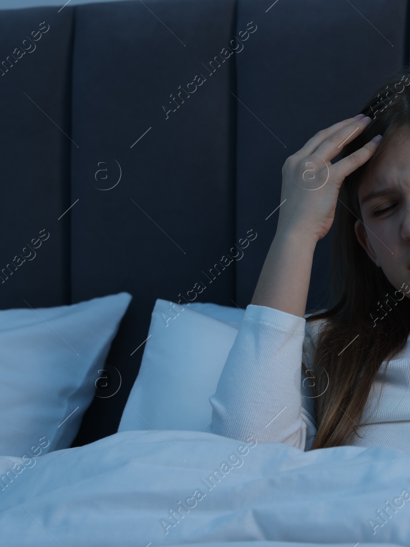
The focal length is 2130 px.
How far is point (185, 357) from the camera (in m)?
2.181
